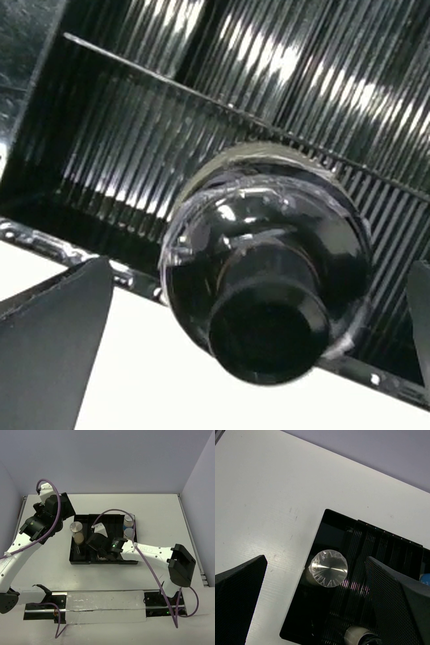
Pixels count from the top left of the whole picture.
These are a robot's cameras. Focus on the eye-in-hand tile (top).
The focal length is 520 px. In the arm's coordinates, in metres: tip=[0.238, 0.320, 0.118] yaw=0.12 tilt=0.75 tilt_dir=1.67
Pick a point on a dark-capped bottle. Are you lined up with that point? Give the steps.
Dark-capped bottle: pixel (266, 283)
Going straight down, the gripper lands at: (257, 273)
Error right in the image ≈ 0.003 m
Error up in the image ≈ 0.010 m
Image right, in the arm's axes = (cos(yaw), sin(yaw)) = (cos(0.12), sin(0.12)) = (0.993, 0.120)
Image up, in the arm's axes = (-sin(yaw), cos(yaw)) = (-0.120, 0.993)
Move = error right * image right + error up * image up = 0.003 * (0.993, 0.120) + 0.010 * (-0.120, 0.993) = (0.002, 0.010) m
New position = tip + move = (0.238, 0.320) + (0.002, 0.010) = (0.240, 0.330) m
Length of the move = sqrt(0.002^2 + 0.010^2) = 0.010 m
Lined up (within 0.02 m)? 0.010 < 0.02, so yes
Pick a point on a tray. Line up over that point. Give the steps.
Tray: pixel (305, 28)
Going straight down, the gripper lands at: (257, 273)
Error right in the image ≈ 0.018 m
Error up in the image ≈ 0.086 m
Image right, in the arm's axes = (cos(yaw), sin(yaw)) = (cos(0.12), sin(0.12)) = (0.993, 0.120)
Image up, in the arm's axes = (-sin(yaw), cos(yaw)) = (-0.120, 0.993)
Move = error right * image right + error up * image up = 0.018 * (0.993, 0.120) + 0.086 * (-0.120, 0.993) = (0.008, 0.088) m
New position = tip + move = (0.238, 0.320) + (0.008, 0.088) = (0.246, 0.408) m
Length of the move = sqrt(0.008^2 + 0.088^2) = 0.088 m
Already lined up (within 0.02 m)? 0.088 >= 0.02, so no
